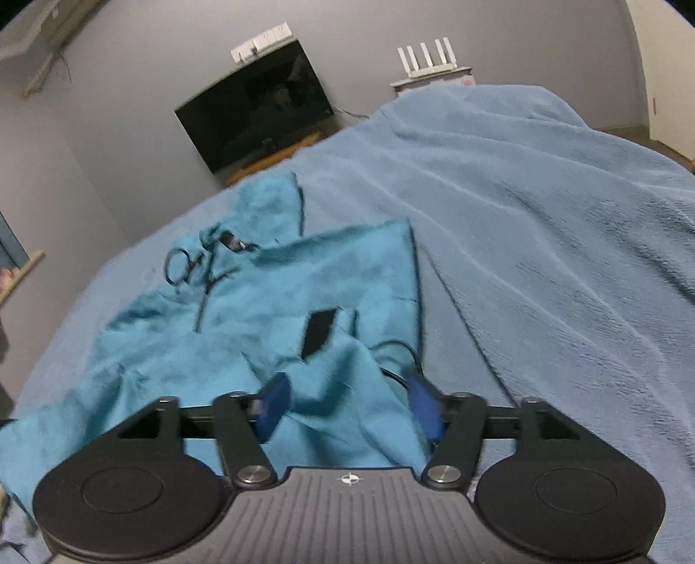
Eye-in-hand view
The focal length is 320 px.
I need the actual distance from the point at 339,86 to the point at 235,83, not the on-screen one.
0.56 m
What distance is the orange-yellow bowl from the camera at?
not in frame
